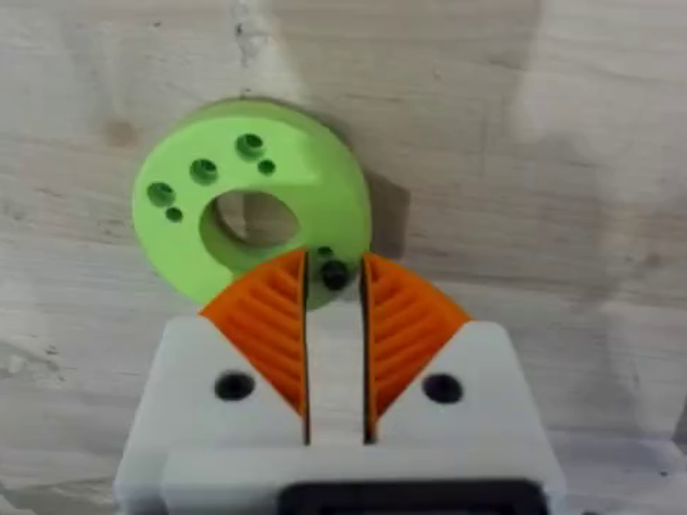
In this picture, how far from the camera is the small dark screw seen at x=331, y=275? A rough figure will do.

Around 20 cm.

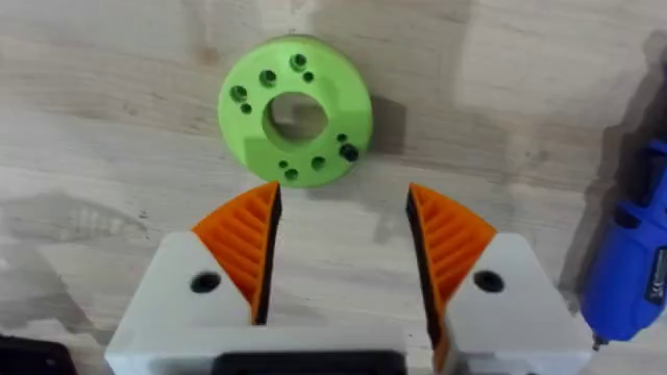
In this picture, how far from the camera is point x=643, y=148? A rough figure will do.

Around 18 cm.

